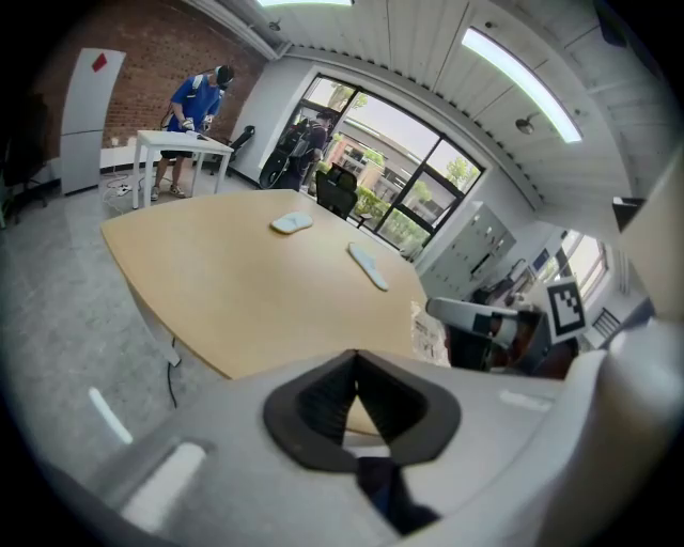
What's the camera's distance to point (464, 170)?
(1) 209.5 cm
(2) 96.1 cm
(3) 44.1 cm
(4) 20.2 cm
(1)
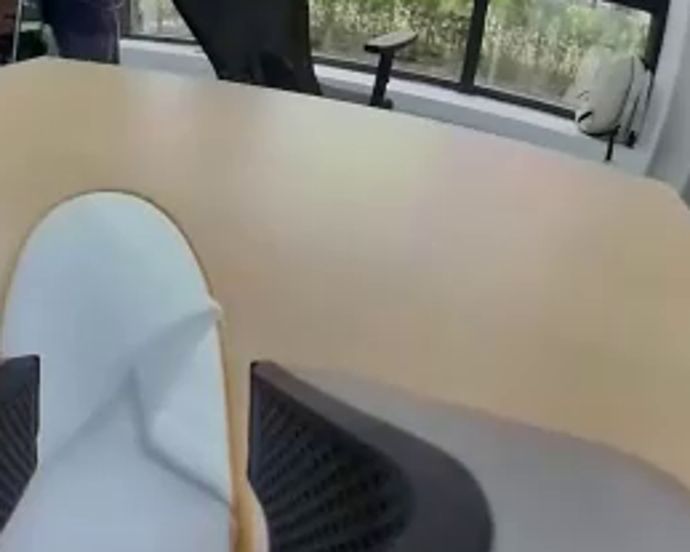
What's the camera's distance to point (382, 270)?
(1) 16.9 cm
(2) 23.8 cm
(2)
